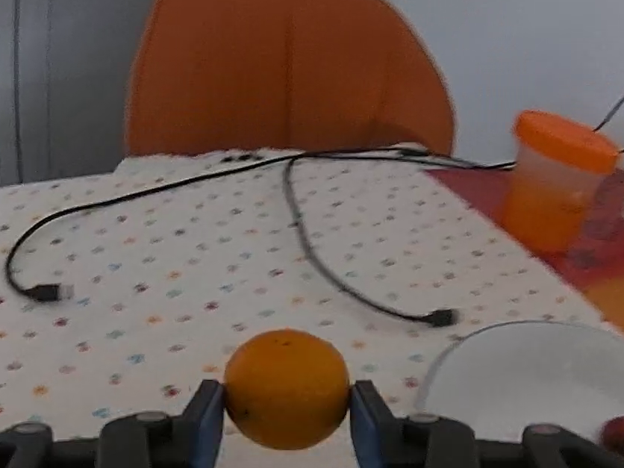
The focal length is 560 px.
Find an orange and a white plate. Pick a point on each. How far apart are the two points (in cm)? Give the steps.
Orange: pixel (286, 378), depth ~ 14.1 cm
White plate: pixel (510, 378), depth ~ 27.6 cm
Difference across the image ~ 12.3 cm
Depth difference = 27.6 - 14.1 = 13.5 cm
Distance = sqrt(difference across the image**2 + depth difference**2) = sqrt(12.3**2 + 13.5**2) = 18.3 cm
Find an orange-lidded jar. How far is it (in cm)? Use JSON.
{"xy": [563, 159], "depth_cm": 41.5}
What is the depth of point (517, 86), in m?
0.965
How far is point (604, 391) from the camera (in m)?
0.280
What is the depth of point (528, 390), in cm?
27.8
